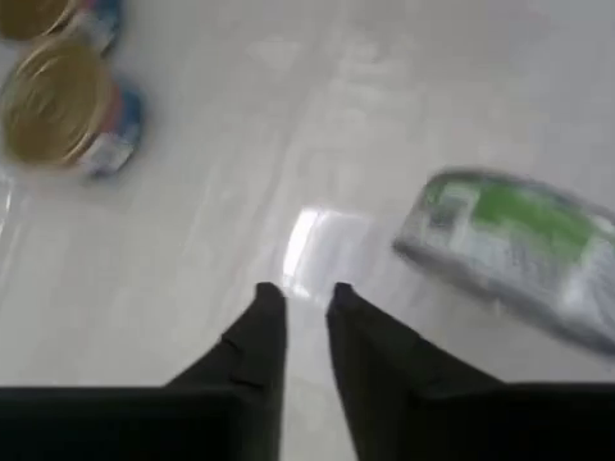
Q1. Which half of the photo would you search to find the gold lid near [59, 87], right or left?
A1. left

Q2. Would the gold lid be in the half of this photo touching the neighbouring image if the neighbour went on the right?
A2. no

